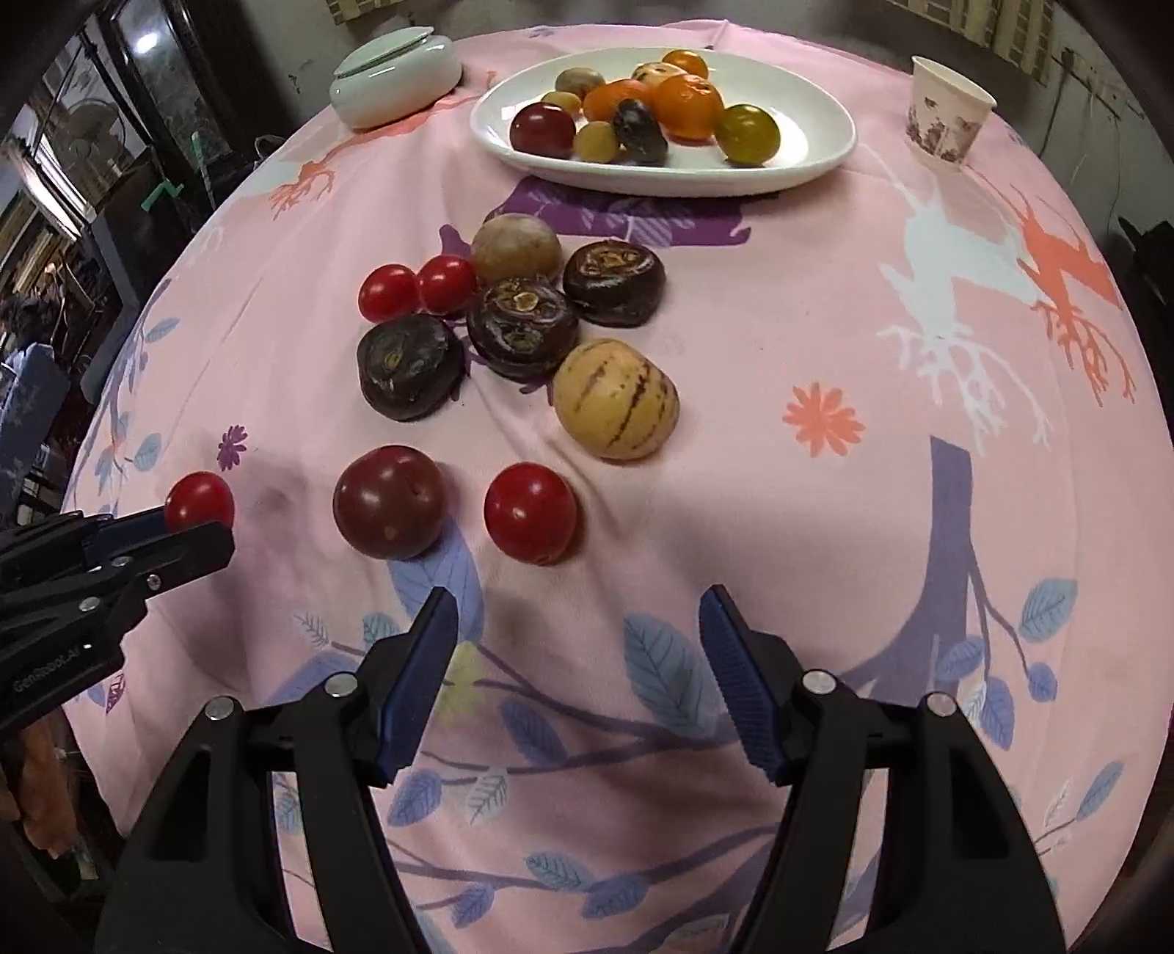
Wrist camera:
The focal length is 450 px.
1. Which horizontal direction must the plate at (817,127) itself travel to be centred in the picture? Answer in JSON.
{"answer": "left"}
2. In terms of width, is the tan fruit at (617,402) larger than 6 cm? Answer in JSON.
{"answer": false}
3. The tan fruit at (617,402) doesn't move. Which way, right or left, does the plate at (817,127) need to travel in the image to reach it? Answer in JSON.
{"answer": "left"}
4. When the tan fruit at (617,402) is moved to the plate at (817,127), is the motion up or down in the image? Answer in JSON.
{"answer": "up"}
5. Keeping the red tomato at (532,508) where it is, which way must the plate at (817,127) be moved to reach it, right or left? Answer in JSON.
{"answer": "left"}
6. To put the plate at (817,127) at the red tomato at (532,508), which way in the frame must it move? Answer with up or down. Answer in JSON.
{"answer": "down"}
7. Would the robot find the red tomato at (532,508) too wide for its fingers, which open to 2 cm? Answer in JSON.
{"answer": true}
